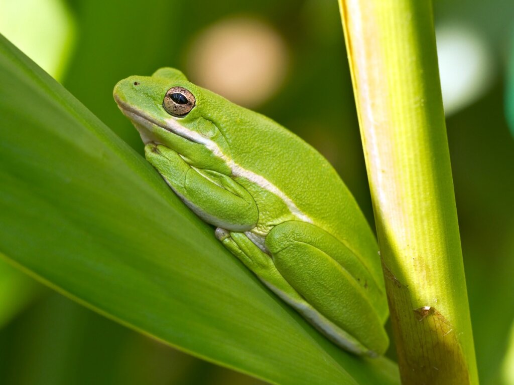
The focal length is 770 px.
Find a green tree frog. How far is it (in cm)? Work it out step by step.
Position in the image: (265, 203)
Edges: (140, 76), (387, 345)
Size in pixels = √((387 - 140)² + (345 - 76)²) = 365 px
Physical size ≈ 4.7 cm
Distance from the camera = focal length · physical size / size in pixels = 770 · 4.7 / 365 = 9.9 cm
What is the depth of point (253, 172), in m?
0.100
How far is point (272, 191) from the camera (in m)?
0.101
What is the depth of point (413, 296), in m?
0.075
